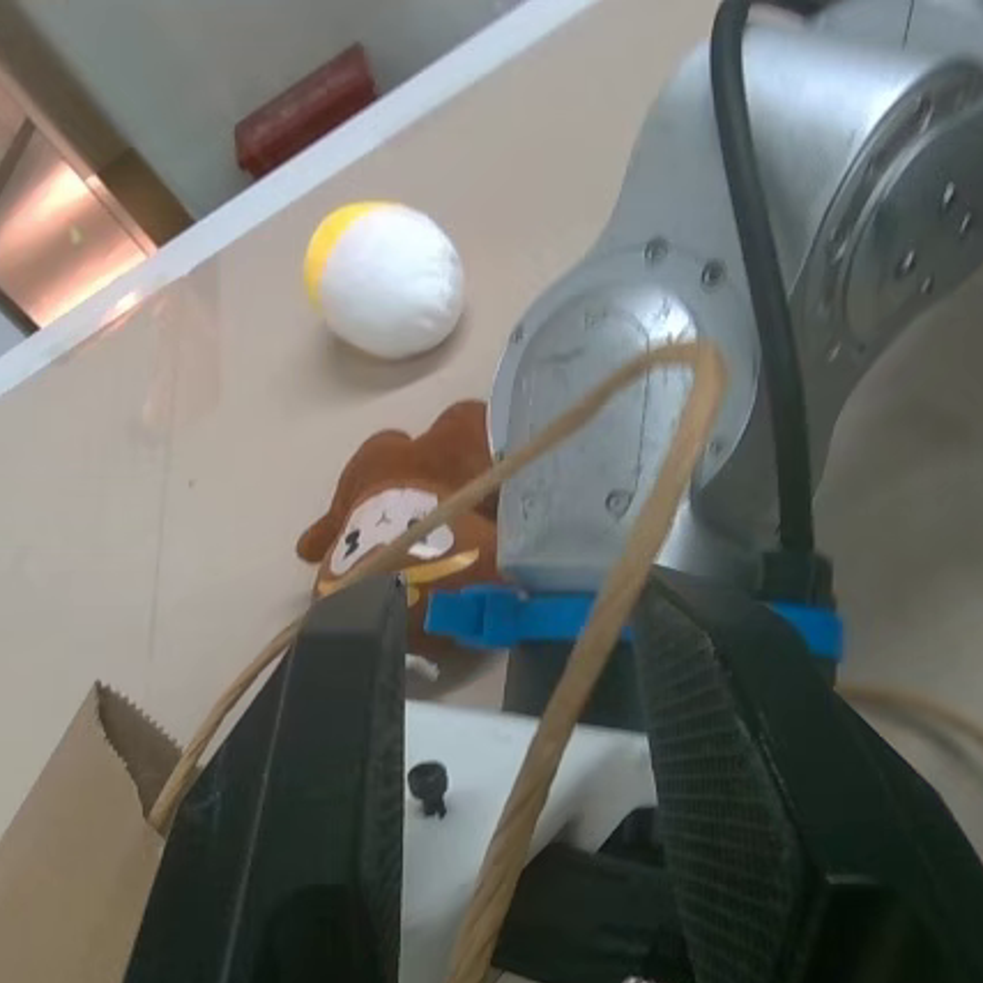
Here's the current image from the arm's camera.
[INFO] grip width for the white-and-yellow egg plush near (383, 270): 2.9 inches
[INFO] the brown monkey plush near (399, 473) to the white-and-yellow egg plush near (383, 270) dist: 5.2 inches
